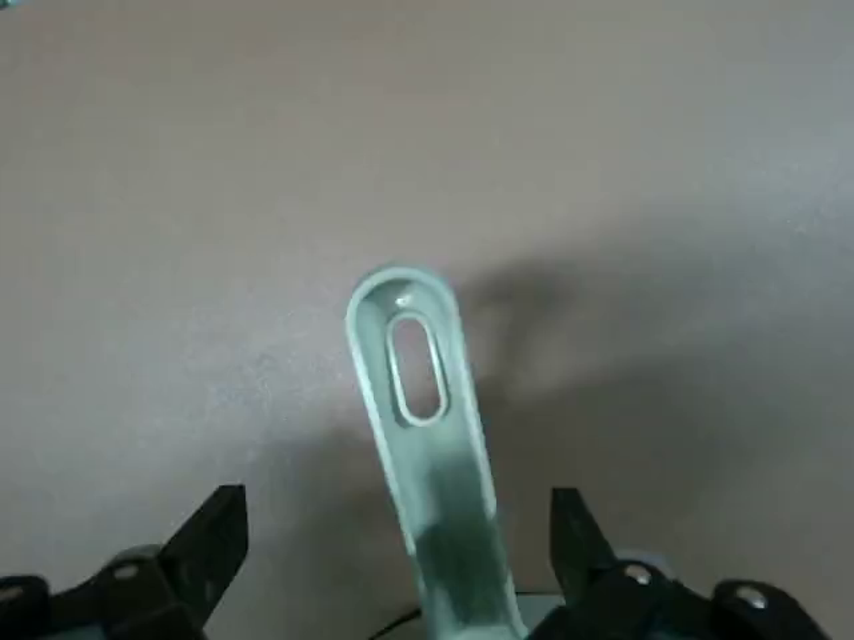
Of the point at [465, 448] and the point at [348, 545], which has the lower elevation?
the point at [348, 545]
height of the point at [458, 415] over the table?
approx. 0.075m
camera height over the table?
approx. 0.232m
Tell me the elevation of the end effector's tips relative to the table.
approx. 0.075m
